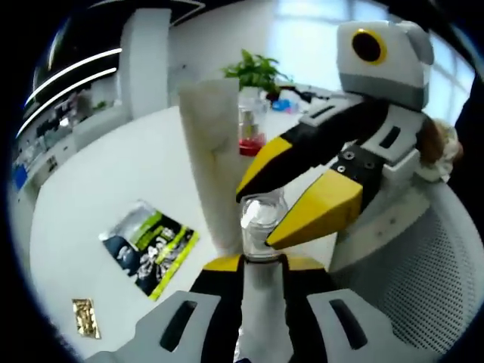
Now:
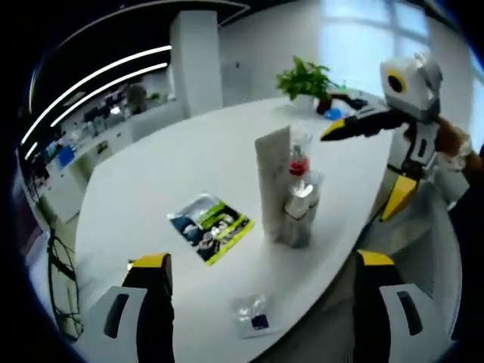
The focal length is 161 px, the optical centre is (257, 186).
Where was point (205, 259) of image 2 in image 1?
[147, 293]
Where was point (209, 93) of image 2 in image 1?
[154, 97]
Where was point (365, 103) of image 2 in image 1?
[314, 94]
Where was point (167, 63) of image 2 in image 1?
[116, 68]
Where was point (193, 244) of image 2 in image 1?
[130, 273]
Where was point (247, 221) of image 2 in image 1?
[191, 232]
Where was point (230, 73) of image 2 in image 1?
[176, 75]
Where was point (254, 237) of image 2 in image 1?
[203, 255]
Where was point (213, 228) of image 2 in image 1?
[150, 247]
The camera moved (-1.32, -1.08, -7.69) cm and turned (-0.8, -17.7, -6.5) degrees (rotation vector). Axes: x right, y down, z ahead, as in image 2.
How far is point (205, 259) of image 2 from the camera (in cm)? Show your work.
Match in image 1: (147, 293)
Lens distortion: too large to triangulate
Depth by eye ~ 24.2 cm
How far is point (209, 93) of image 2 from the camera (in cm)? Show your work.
Match in image 1: (154, 97)
Lens distortion: too large to triangulate
Depth by eye ~ 242.6 cm
